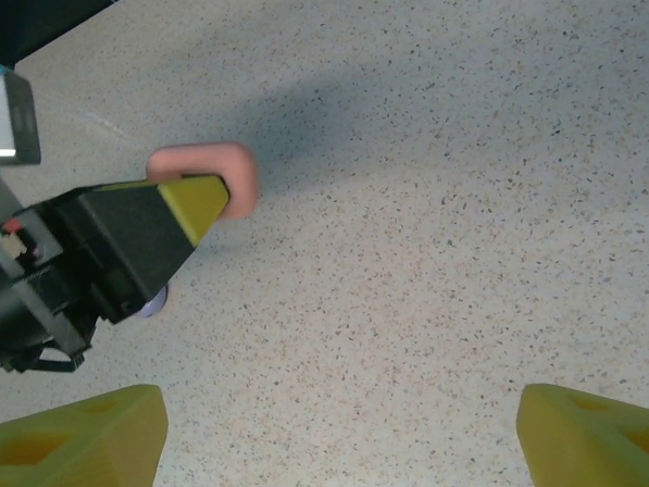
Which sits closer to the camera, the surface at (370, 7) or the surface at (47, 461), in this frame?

The surface at (47, 461).

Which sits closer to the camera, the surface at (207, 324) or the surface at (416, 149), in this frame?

The surface at (416, 149).

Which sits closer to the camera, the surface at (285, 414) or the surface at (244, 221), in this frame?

The surface at (285, 414).

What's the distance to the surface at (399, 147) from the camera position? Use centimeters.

33.9 cm.

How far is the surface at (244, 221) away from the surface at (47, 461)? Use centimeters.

35.0 cm.

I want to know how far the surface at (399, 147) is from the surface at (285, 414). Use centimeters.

23.4 cm.

